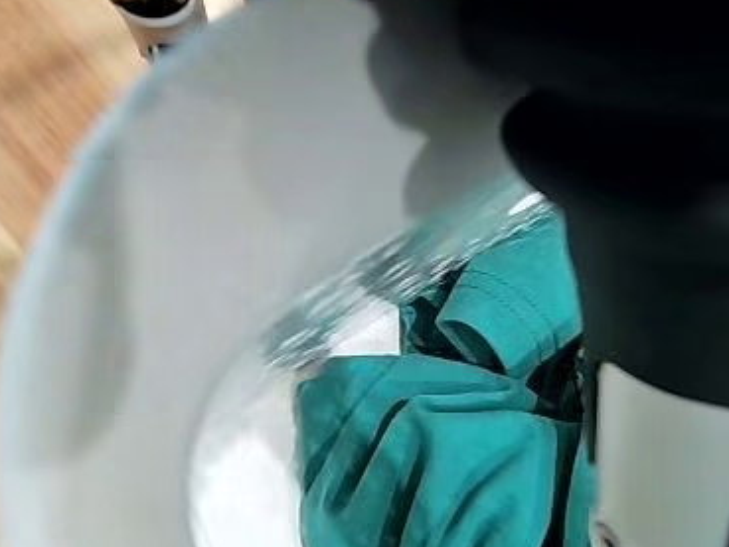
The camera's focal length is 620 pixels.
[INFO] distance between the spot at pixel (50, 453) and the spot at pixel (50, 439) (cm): 0.2
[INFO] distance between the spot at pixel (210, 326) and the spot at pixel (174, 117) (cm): 2.4
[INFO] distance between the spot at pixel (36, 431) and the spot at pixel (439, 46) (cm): 5.8
